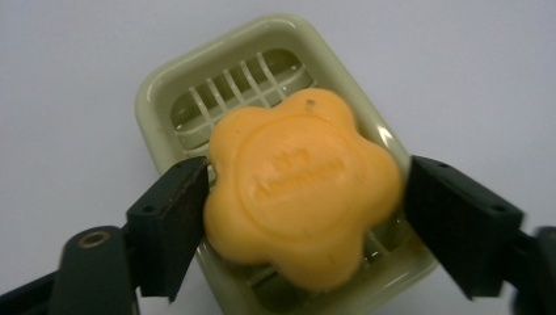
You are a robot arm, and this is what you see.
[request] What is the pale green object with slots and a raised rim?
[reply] A soap dish
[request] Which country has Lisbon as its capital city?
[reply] Portugal
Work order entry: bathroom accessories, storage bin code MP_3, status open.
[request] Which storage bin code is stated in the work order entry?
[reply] MP_3
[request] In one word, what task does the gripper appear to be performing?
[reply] Grasping
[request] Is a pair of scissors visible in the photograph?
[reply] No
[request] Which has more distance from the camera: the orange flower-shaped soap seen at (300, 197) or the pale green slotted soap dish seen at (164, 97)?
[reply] pale green slotted soap dish
